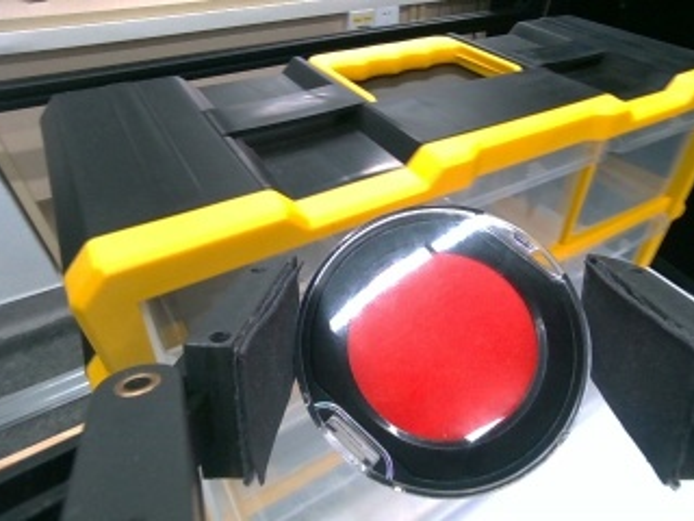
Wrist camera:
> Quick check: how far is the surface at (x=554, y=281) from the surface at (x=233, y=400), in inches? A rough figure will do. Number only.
2
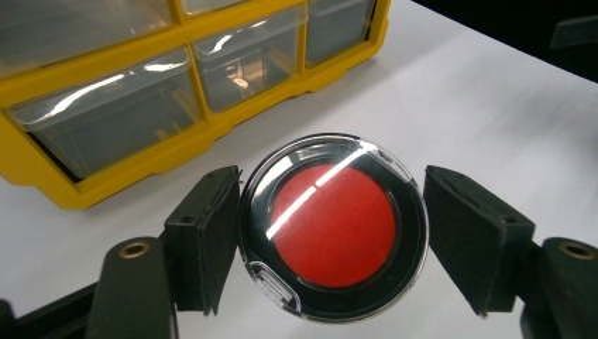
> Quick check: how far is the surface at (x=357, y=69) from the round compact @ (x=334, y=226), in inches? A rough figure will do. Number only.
14
